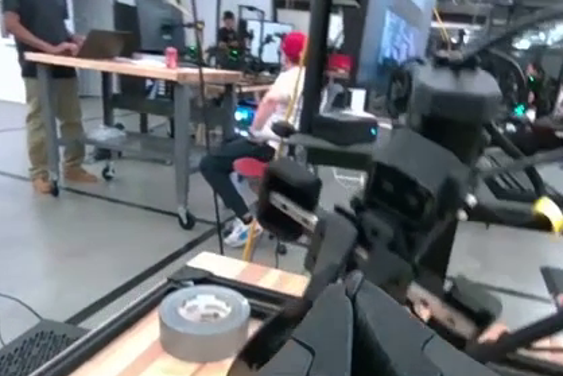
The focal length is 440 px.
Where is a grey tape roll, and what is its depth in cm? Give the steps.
Location: (204, 311)
Edges: (160, 324), (248, 324)
Size in the image = 248 - 160 = 88 px
Physical size ≈ 12.4 cm
Distance from the camera = focal length · physical size / size in the image = 440 · 12.4 / 88 = 62.0 cm
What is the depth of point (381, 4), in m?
0.90
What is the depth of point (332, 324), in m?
0.08
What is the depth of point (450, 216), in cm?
27.8
